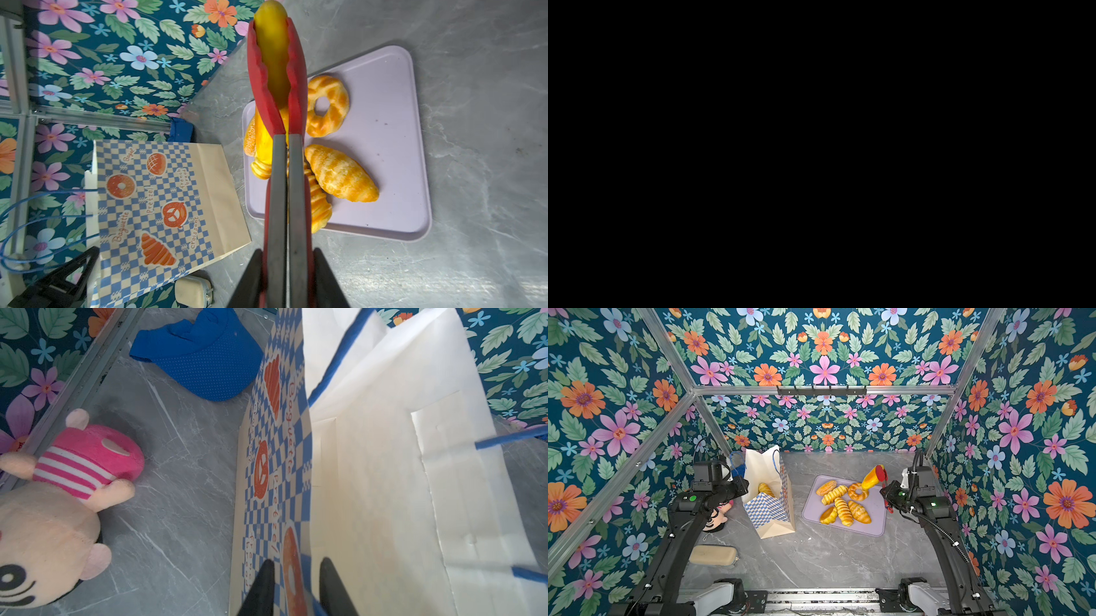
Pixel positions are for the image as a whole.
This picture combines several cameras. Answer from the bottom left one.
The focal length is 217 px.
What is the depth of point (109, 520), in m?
0.28
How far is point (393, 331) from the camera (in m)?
0.17
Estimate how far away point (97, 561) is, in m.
0.23
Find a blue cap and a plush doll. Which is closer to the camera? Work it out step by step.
Blue cap: at (201, 355), depth ≈ 35.0 cm
Plush doll: at (60, 493), depth ≈ 22.2 cm
Compare the depths: 22.2 < 35.0
Closer to the camera: plush doll
